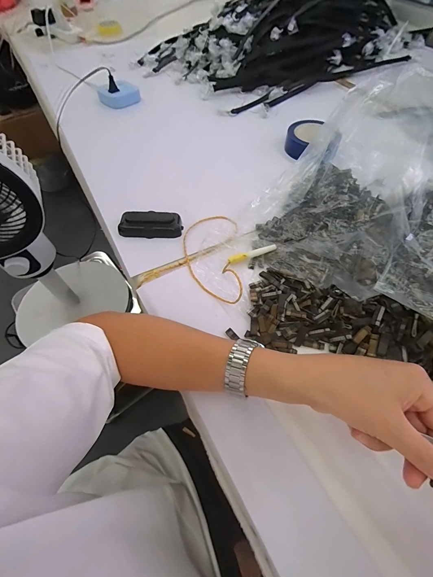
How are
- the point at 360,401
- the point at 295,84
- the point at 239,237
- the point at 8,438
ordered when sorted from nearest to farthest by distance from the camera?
1. the point at 8,438
2. the point at 360,401
3. the point at 239,237
4. the point at 295,84

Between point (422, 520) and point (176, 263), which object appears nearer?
point (422, 520)

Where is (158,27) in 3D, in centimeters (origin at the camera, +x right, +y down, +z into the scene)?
(-22.7, -102.3, 107.4)

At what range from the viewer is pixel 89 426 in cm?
26.5

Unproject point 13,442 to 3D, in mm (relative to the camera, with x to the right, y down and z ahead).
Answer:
(-134, 102, 181)

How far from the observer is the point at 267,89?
2.602 ft

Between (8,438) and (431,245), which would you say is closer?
(8,438)

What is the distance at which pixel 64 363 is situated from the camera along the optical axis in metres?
0.254

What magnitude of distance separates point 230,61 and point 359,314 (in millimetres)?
872

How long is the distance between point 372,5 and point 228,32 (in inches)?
20.26

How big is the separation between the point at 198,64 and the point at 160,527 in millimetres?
1133

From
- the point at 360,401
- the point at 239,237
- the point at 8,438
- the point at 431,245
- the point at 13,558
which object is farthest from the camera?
the point at 239,237

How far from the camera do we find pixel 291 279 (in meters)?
0.428

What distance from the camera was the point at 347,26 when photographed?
0.858 metres

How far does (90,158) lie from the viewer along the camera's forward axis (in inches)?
31.73

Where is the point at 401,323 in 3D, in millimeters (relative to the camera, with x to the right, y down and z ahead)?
(232, 43, 343)

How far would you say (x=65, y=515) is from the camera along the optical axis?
0.194 m

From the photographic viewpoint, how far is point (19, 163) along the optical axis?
0.369 m

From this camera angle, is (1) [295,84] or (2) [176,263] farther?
(1) [295,84]

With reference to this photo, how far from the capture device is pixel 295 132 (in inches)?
24.68

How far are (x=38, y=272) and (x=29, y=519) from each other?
468 millimetres

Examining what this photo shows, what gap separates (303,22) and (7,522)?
1.199m

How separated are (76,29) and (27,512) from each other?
4.832 ft
